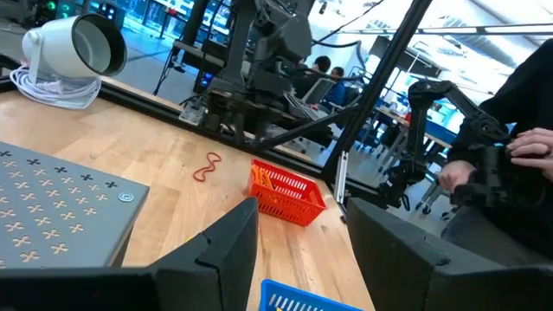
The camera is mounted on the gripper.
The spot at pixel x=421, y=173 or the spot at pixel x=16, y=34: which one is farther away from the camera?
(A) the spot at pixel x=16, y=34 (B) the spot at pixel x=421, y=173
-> A
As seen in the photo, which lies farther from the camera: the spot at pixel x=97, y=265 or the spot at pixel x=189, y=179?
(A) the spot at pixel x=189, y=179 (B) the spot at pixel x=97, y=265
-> A
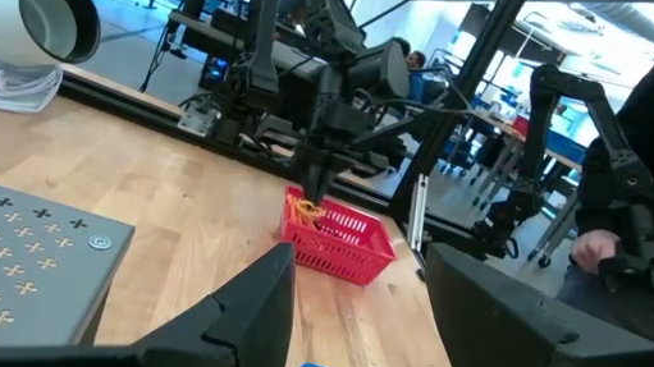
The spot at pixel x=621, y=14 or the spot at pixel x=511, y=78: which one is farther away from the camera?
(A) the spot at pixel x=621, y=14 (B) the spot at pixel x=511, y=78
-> B
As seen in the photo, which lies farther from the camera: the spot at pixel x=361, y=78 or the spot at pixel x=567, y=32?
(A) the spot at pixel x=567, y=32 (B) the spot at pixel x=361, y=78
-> A
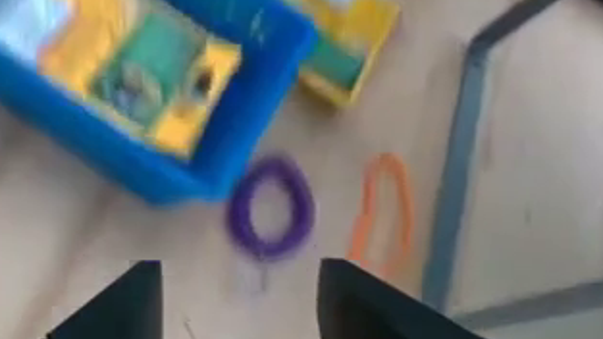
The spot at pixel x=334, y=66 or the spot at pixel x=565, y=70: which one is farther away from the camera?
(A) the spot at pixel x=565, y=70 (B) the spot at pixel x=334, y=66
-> A
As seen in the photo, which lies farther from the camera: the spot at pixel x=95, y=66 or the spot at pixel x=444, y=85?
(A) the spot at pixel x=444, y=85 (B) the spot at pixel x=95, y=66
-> A
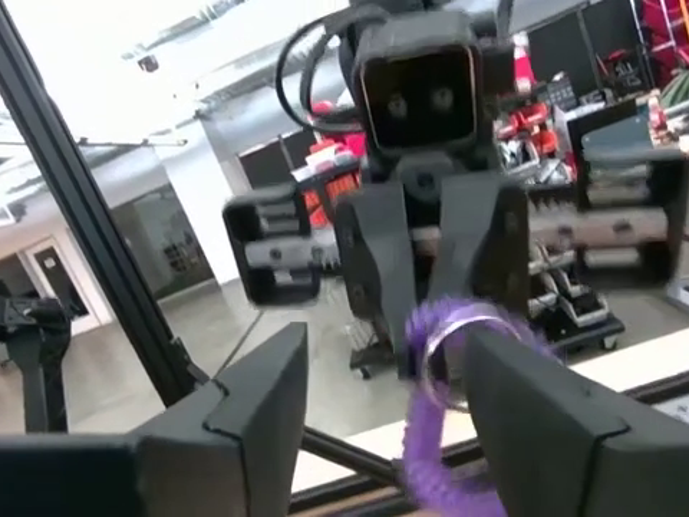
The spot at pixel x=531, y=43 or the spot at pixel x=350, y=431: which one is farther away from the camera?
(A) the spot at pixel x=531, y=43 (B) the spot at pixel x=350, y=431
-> A
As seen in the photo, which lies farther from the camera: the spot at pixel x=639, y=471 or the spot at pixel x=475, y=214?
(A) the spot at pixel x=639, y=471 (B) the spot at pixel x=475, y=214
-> B
